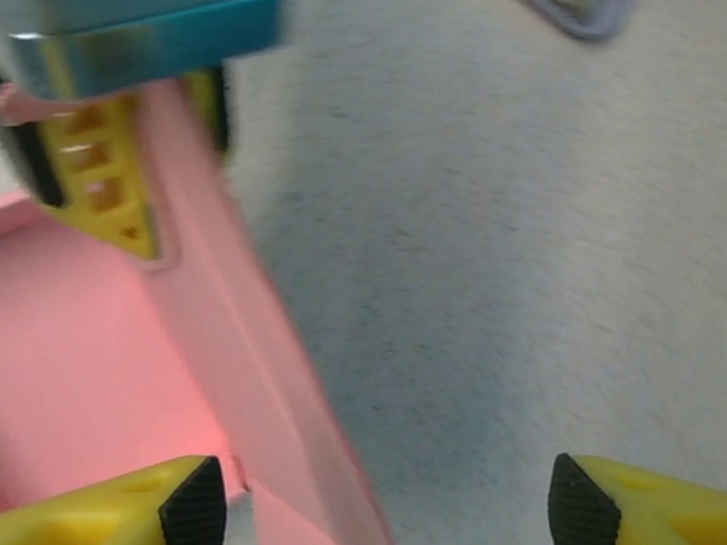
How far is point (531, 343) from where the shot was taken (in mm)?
380

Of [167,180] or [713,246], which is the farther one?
[713,246]

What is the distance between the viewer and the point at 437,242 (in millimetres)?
370

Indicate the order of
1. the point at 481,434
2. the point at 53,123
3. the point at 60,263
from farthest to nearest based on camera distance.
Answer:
the point at 481,434 → the point at 60,263 → the point at 53,123

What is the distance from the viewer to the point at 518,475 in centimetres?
36.2

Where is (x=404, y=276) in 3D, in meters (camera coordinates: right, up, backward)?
(0.027, -0.003, -0.359)

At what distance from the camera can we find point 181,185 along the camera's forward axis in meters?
0.144

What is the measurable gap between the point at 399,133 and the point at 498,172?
0.256ft

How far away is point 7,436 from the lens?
25.6 centimetres

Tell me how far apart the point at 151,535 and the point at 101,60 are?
0.200ft

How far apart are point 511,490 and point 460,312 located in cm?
12.1

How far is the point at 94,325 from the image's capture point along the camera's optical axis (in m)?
0.269

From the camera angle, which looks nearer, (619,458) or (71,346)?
(71,346)

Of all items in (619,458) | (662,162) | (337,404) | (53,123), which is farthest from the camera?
(662,162)

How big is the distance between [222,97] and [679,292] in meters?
0.404

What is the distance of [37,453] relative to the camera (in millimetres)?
259

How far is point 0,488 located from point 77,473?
0.031m

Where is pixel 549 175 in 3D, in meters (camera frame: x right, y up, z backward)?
(0.137, 0.071, -0.406)

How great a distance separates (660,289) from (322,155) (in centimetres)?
28.0

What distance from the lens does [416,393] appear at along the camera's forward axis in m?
0.349

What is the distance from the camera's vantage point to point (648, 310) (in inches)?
16.38

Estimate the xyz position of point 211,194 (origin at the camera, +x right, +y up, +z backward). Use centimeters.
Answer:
(-3.8, 1.9, -13.9)

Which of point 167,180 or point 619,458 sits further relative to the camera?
point 619,458
